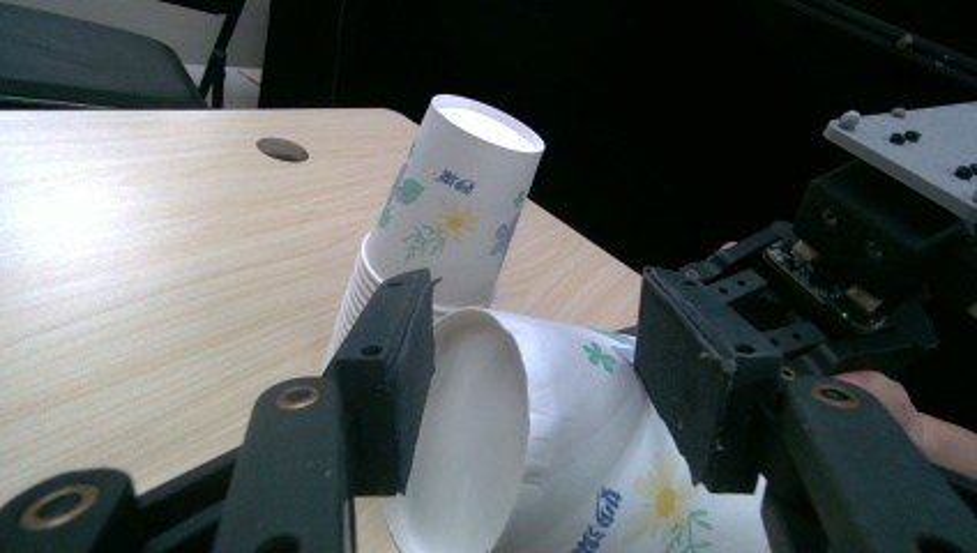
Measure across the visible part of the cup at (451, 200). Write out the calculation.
True span ≈ 5.8 cm
Opposite edges: (396, 175), (516, 230)
Span in the image = √((516 - 396)² + (230 - 175)²) = 132 px
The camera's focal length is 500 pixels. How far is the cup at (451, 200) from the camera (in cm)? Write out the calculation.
Distance from the camera = focal length × true span / span in the image = 500 × 5.8 / 132 = 22.0 cm
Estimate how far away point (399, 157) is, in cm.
59.5
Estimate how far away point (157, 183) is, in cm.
37.9
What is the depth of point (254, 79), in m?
1.751
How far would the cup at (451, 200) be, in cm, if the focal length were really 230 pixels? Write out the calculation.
Distance from the camera = focal length × true span / span in the image = 230 × 5.8 / 132 = 10.1 cm
